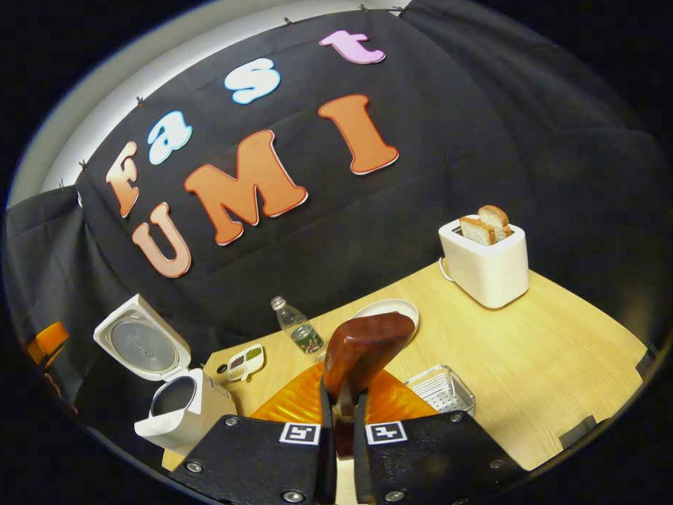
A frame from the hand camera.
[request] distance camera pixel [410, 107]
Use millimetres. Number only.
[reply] 608
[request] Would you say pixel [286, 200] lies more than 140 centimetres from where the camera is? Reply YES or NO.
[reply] NO
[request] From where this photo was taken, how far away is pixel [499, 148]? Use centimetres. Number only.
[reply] 62.2
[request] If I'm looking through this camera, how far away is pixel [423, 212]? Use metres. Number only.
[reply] 0.733
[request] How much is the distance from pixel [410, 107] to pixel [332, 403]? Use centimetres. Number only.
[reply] 85.7
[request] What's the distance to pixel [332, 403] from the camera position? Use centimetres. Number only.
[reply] 8.8
